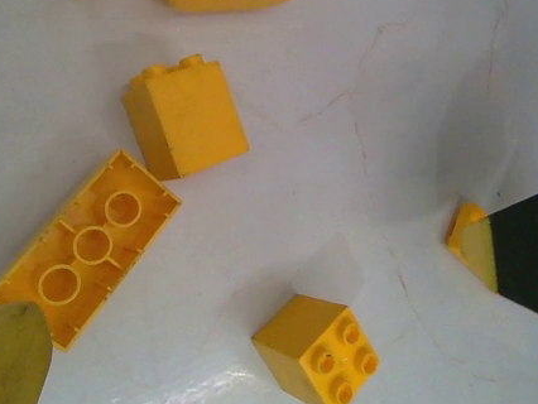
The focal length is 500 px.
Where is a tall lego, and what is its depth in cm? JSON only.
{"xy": [316, 350], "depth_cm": 19.7}
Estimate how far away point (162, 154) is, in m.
0.187
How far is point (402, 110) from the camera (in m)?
0.295
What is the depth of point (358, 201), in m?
0.268
